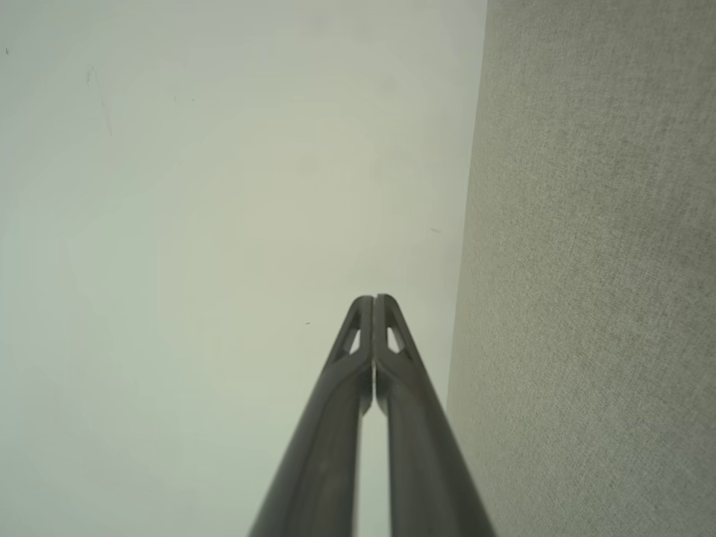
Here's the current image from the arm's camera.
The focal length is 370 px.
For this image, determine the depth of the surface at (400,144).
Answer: Approximately 22.6 inches.
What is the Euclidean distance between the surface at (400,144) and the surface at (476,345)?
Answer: I get 13.5 inches.
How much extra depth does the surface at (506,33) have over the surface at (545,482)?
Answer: The surface at (506,33) sits 3.2 inches further back.
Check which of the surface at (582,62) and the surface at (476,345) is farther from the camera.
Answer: The surface at (476,345).
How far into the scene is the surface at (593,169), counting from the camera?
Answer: 7.6 inches from the camera.
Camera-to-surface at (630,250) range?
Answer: Estimated at 6.5 inches.
